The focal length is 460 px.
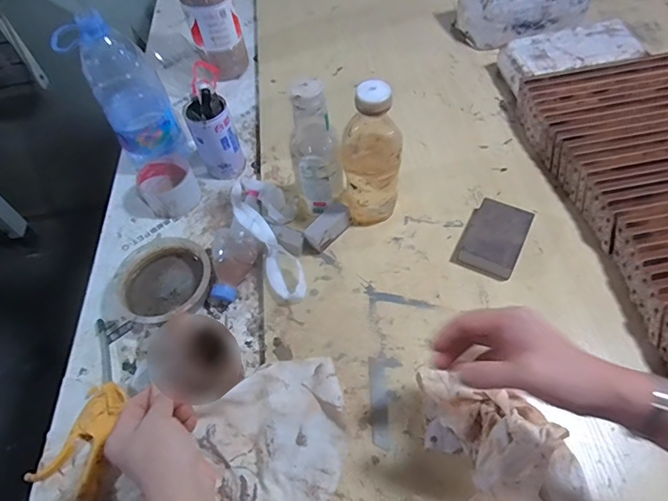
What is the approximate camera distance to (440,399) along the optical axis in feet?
1.652

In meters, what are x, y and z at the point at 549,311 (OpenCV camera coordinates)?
(0.263, 0.075, 0.559)

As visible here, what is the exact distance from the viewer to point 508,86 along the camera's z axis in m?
0.803

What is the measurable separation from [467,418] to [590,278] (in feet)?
0.830

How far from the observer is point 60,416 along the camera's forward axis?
54.6 centimetres

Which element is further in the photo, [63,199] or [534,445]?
[63,199]

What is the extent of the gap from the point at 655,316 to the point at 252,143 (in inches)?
24.95

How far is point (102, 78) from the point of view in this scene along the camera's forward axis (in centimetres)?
63.7

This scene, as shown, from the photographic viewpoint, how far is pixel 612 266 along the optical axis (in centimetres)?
58.1

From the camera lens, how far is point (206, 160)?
2.354 ft

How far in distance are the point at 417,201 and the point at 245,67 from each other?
0.489 metres

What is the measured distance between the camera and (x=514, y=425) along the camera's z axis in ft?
1.463

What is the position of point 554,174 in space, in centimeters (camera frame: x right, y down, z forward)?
(32.4, -11.2, 67.4)

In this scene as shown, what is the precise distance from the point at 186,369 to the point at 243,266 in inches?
6.43

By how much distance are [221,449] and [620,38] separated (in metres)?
0.870

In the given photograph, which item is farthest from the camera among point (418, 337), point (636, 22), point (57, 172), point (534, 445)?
point (57, 172)

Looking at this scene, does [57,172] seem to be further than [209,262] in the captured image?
Yes

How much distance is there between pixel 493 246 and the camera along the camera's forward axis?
1.910ft

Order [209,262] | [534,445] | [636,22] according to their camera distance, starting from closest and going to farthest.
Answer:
[534,445], [209,262], [636,22]

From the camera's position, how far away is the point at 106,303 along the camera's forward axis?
2.051 feet

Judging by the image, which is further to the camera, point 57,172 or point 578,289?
point 57,172

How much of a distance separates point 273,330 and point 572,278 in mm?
383

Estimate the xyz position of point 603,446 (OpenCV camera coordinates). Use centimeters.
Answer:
(27.8, 20.2, 47.3)
